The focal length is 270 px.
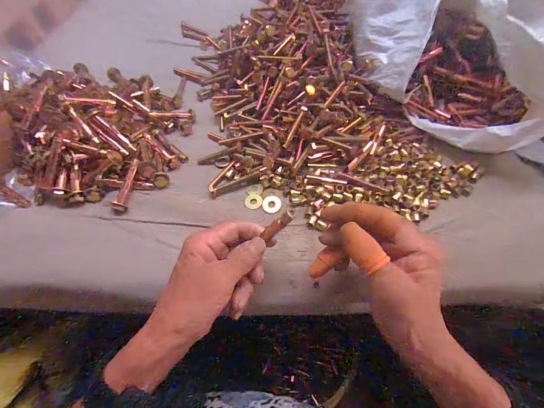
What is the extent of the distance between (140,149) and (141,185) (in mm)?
55

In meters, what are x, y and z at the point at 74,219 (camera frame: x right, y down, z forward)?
(-0.227, 0.018, 0.308)

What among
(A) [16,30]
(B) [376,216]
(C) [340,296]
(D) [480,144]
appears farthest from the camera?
(A) [16,30]

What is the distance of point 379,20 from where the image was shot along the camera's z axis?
0.36 meters

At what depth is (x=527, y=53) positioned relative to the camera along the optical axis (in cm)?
25.6

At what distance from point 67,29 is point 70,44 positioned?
0.03 m

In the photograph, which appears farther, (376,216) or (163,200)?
(163,200)

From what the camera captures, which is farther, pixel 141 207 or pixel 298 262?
pixel 141 207

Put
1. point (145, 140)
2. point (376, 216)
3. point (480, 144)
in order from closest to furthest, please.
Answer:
point (376, 216), point (480, 144), point (145, 140)

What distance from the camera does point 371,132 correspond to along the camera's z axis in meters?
0.35

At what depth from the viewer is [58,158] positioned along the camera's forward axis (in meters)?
0.30

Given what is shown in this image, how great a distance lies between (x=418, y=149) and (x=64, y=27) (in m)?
0.66

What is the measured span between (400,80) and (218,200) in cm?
27.4

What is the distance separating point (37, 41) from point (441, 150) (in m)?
0.71

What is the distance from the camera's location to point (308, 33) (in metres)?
0.39

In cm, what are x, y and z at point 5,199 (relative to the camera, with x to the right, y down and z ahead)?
(-30.6, -0.5, 30.8)

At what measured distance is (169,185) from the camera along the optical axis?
13.14 inches

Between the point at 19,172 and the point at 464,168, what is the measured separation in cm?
53.7

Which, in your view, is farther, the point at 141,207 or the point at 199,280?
the point at 141,207

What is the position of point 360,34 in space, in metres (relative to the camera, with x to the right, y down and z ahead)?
(0.123, -0.237, 0.375)

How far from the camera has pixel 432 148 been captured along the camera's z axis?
1.142ft

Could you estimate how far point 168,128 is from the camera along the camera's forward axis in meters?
0.38

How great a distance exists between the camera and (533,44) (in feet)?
0.82
